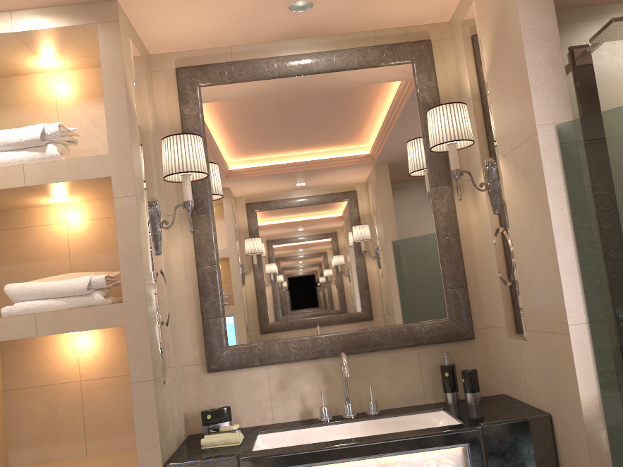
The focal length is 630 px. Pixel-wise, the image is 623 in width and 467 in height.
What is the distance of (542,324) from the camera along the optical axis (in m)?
2.12

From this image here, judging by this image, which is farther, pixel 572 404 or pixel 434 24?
pixel 434 24

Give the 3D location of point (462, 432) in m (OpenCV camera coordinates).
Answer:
(0.50, 0.66, 2.07)

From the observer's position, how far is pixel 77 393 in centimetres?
247

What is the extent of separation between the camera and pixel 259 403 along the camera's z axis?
8.52 feet

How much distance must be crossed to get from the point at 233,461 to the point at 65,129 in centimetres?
134

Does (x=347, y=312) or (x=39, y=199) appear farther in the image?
(x=347, y=312)

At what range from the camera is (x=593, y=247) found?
4.24 m

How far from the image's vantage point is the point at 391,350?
2.63m

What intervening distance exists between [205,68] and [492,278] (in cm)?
152

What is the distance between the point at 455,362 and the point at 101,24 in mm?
1915

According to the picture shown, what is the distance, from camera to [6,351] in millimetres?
2485

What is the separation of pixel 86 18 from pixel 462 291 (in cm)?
180

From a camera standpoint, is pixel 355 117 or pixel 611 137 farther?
pixel 611 137

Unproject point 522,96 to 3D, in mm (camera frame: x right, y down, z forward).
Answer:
(696, -453, 2072)

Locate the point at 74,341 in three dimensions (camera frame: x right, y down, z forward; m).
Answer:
(-0.95, 0.43, 2.49)

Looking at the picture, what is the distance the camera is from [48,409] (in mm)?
2463

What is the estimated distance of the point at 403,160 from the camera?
2.71 m

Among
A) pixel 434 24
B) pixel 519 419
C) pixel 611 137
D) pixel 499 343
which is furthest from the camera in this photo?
pixel 611 137

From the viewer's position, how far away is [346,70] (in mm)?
2747

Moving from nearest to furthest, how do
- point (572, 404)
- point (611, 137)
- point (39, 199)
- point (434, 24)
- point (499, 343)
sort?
point (572, 404), point (39, 199), point (499, 343), point (434, 24), point (611, 137)

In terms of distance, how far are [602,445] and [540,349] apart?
0.38 metres

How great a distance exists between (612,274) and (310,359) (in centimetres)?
286
